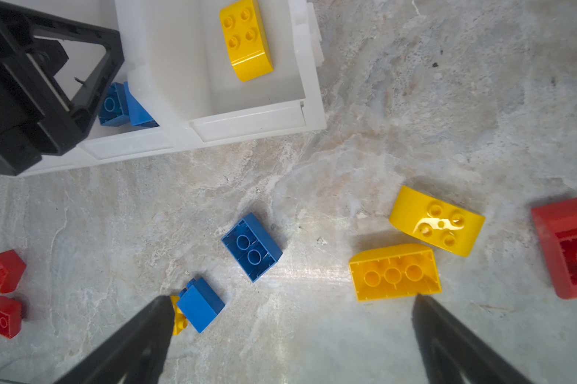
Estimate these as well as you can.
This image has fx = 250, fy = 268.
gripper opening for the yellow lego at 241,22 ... 1.3in
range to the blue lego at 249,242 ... 9.1in
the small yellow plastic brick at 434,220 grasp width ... 1.2in
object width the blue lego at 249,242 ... 1.9in
